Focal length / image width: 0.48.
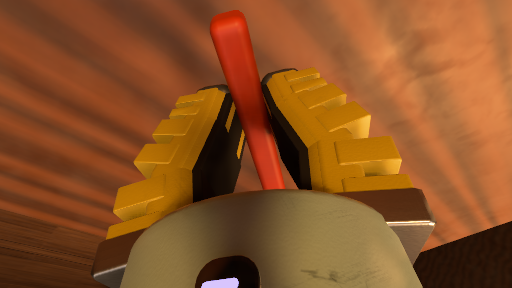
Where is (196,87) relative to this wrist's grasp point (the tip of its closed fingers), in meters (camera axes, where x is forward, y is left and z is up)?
(0.069, 0.042, 0.030)

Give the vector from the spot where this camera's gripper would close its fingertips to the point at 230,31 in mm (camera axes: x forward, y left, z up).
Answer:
(-28, 8, 29)

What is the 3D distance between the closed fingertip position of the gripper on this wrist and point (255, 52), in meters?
0.07

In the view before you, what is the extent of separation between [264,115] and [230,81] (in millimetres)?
24

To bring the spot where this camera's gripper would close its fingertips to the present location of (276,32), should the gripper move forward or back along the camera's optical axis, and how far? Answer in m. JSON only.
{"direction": "forward", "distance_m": 0.045}

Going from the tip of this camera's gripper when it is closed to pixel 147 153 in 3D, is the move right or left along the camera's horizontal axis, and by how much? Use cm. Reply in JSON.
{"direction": "left", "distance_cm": 3.7}

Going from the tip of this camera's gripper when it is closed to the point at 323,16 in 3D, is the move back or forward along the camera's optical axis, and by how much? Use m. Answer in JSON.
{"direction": "forward", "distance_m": 0.040}

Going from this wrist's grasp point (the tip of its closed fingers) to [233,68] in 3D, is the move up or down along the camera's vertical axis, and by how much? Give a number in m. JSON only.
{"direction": "up", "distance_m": 0.018}

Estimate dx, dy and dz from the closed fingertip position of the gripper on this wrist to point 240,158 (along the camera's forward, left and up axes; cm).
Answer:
(0.1, 0.6, -1.8)

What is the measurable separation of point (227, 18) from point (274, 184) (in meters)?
0.10

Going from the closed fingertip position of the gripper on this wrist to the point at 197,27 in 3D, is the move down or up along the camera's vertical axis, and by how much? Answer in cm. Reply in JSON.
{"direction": "up", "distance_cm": 6.1}

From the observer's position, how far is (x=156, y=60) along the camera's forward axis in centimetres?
17.0

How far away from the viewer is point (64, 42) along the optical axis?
0.521 feet

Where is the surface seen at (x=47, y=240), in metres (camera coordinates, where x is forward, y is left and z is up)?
(1.766, 1.450, -0.671)

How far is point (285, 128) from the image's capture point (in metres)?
0.09

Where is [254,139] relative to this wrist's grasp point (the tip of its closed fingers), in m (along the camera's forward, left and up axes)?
(0.009, 0.000, -0.009)

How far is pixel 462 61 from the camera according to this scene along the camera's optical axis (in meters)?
0.18

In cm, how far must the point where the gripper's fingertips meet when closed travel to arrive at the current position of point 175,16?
8.7

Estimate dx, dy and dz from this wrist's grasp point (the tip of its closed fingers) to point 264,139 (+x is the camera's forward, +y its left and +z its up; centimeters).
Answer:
(0.9, -0.5, -0.9)
